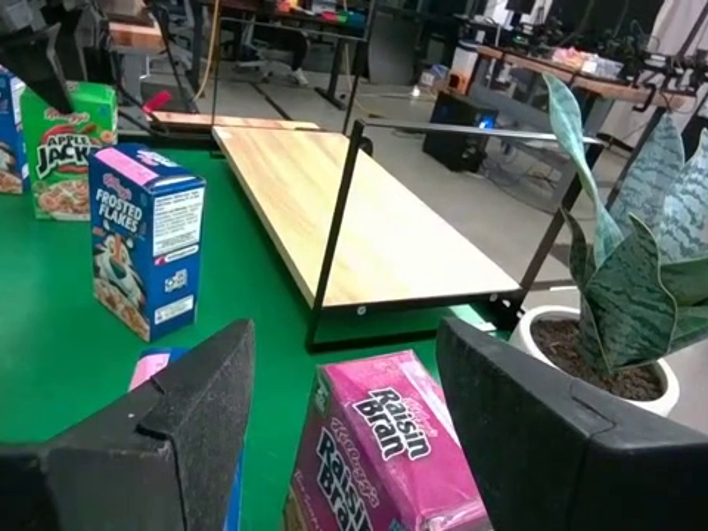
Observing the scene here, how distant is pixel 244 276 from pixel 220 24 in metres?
3.861

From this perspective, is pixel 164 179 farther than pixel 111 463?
Yes

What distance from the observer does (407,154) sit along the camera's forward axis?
12.121 feet

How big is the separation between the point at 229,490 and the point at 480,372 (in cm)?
4.9

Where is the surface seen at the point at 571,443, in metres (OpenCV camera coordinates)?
(0.028, 0.023, 0.064)

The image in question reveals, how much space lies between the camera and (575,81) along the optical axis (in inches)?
117.02

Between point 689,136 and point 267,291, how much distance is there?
4552 mm

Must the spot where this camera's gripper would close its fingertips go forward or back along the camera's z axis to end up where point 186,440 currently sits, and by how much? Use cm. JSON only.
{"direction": "back", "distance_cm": 4.8}

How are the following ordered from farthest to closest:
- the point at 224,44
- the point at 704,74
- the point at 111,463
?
the point at 224,44
the point at 704,74
the point at 111,463

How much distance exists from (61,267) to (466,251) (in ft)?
1.191

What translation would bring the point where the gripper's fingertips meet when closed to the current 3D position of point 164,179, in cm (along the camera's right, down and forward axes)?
(-11.6, -7.1, 17.5)

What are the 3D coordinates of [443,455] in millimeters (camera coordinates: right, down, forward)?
(28, 60, 157)

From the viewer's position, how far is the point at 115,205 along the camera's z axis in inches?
11.74

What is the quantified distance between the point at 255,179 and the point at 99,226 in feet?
0.717

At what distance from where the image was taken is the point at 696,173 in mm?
291

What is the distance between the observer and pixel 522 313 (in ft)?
1.482

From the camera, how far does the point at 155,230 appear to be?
0.289m

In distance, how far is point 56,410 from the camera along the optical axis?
26.9 cm

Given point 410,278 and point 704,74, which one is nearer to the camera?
point 410,278

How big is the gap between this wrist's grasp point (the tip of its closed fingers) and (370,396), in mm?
68

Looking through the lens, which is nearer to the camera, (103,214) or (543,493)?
(543,493)

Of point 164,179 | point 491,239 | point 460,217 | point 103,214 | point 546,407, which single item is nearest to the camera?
point 546,407

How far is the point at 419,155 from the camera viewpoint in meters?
3.709

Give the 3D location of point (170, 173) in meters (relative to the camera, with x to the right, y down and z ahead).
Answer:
(-0.114, -0.057, 0.290)

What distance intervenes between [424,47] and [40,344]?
517.5 centimetres

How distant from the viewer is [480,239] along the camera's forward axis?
2.620m

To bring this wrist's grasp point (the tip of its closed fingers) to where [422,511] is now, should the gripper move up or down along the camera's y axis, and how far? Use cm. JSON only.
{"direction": "down", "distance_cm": 5.2}
